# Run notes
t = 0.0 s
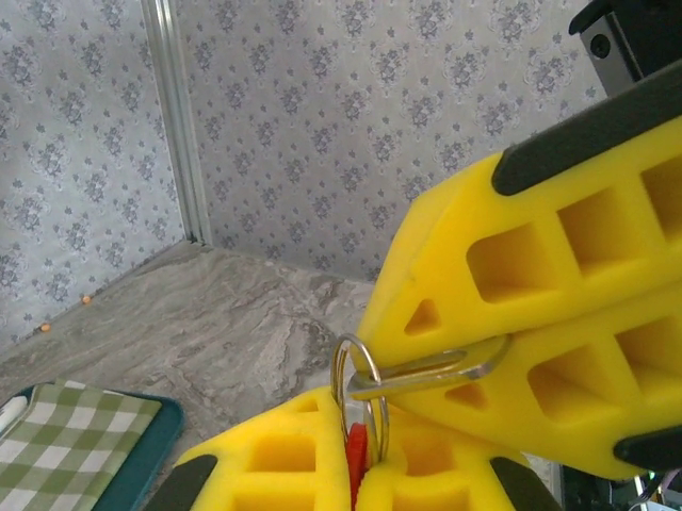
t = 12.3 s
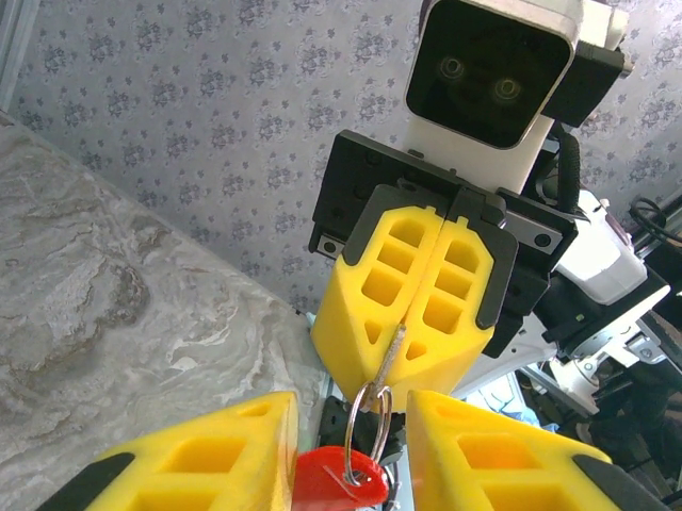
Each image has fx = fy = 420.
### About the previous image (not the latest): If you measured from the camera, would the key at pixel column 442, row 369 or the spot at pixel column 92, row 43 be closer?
The key at pixel column 442, row 369.

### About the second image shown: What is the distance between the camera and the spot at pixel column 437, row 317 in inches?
5 inches.

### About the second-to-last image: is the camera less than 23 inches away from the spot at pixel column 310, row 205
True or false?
False.

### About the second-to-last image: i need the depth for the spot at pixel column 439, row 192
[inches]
3 inches.

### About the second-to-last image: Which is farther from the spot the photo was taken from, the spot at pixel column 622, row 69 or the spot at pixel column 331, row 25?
The spot at pixel column 331, row 25.

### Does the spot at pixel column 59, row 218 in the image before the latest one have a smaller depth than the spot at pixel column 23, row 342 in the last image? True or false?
False.

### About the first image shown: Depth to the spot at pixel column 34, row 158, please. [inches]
24 inches.

